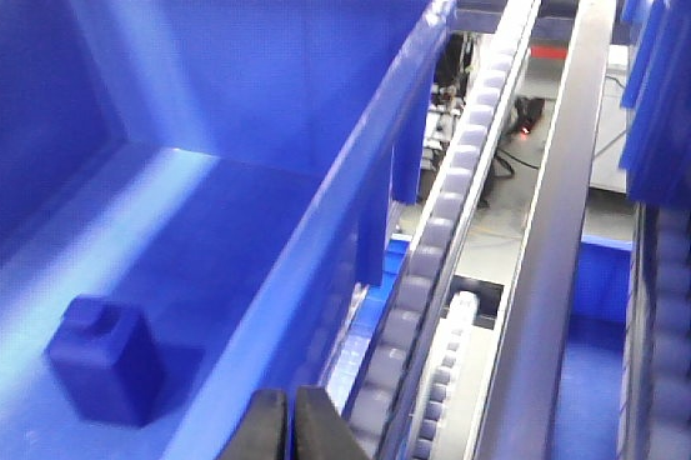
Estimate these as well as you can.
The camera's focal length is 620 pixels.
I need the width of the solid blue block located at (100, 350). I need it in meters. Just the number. 0.072
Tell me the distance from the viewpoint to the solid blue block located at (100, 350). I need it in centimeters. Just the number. 34.1
